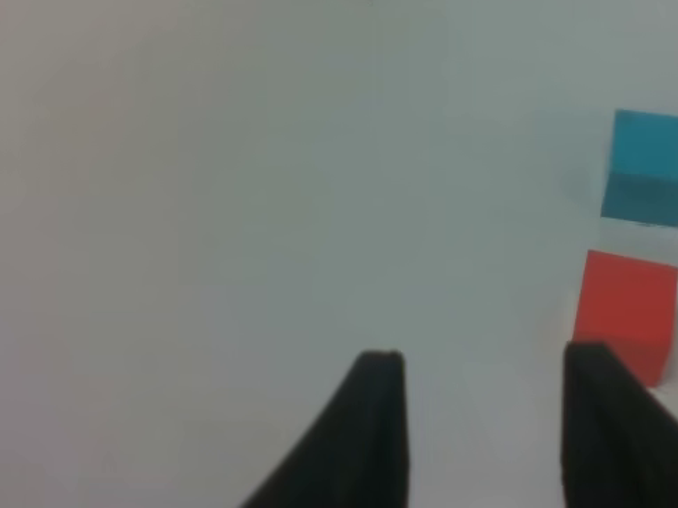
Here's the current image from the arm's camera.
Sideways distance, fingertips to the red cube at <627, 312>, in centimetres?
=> Right: 7.3 cm.
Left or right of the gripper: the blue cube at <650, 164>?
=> Right.
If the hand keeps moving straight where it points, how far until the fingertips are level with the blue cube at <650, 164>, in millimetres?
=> About 276 mm.
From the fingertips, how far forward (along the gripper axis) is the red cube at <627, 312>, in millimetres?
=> About 205 mm.
